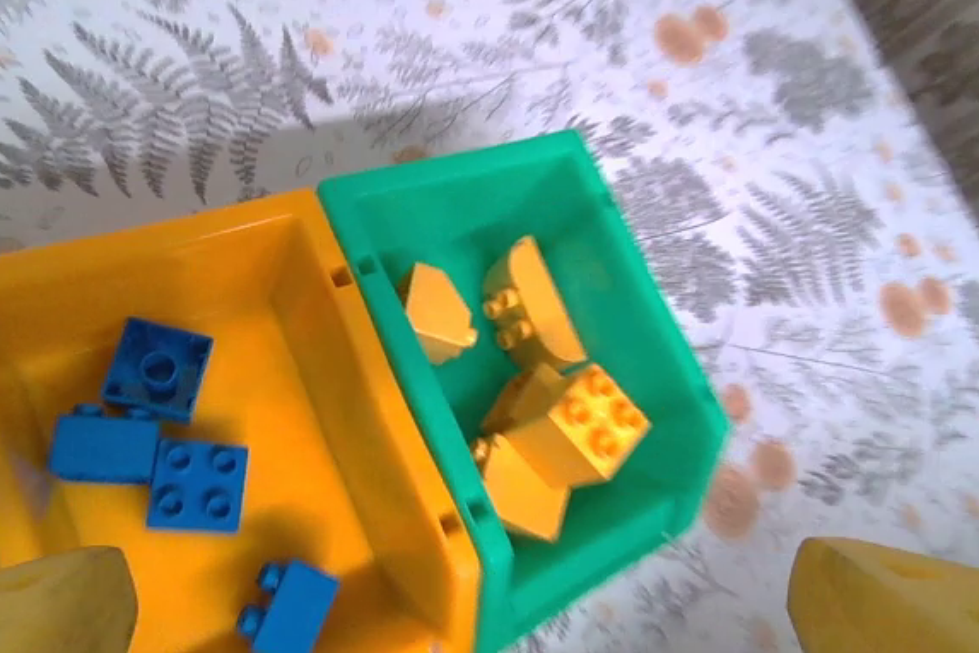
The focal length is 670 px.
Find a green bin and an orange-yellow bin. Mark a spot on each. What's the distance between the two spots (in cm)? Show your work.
Green bin: pixel (648, 329), depth ≈ 27.3 cm
Orange-yellow bin: pixel (306, 363), depth ≈ 27.1 cm
Gap across the image ≈ 14.0 cm
Depth gap = 27.3 - 27.1 = 0.2 cm
Straight-line distance = sqrt(gap across the image^2 + depth gap^2) = sqrt(14.0^2 + 0.2^2) = 14.0 cm
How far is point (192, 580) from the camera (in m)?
0.25
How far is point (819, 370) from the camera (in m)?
0.40
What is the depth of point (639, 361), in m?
0.28
